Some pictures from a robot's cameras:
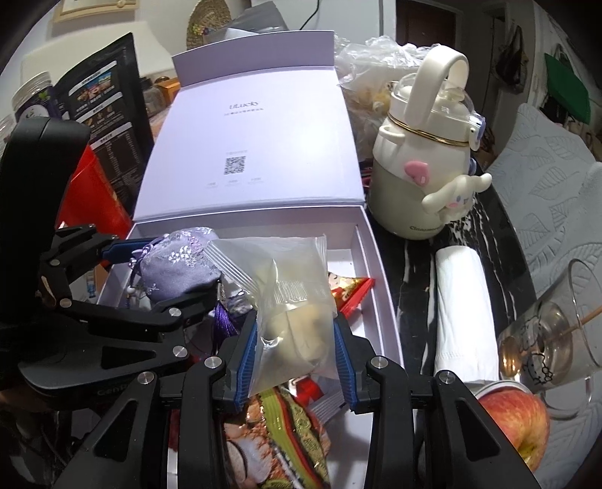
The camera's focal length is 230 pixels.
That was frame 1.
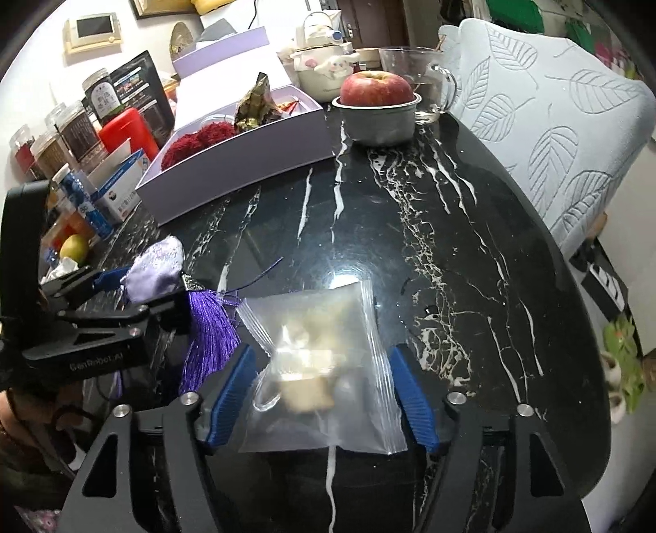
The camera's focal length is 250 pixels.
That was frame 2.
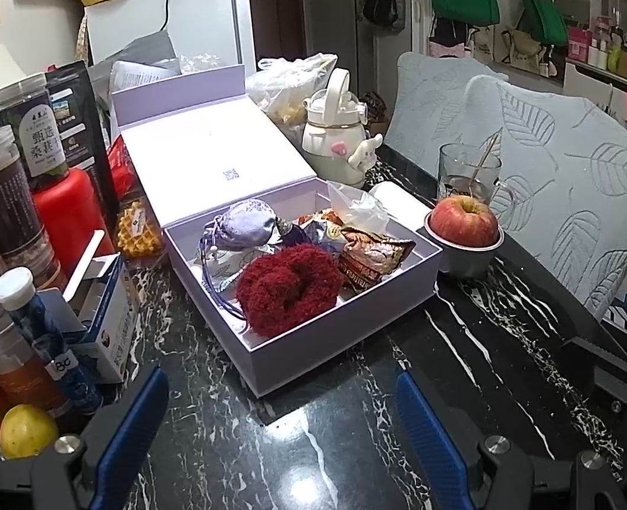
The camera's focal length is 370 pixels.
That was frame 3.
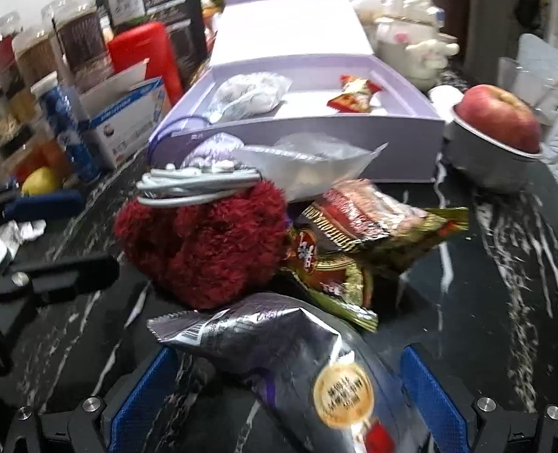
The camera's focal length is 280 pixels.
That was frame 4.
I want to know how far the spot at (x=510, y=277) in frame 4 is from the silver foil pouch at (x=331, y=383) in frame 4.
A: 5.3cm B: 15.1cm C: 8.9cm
B: 15.1cm
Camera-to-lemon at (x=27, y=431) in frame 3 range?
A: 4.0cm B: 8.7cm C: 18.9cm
C: 18.9cm
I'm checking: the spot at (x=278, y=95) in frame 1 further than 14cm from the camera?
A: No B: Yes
B: Yes
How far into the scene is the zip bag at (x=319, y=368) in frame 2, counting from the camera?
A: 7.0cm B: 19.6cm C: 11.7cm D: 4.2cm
C: 11.7cm
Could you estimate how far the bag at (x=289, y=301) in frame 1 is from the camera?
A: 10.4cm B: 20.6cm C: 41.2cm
A: 10.4cm
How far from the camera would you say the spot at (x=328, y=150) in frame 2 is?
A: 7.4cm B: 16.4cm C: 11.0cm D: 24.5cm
D: 24.5cm
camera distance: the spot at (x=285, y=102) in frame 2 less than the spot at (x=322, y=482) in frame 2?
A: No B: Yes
A: No
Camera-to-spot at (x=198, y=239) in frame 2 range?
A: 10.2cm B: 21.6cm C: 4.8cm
B: 21.6cm
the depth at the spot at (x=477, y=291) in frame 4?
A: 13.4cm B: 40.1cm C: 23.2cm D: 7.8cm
A: 13.4cm
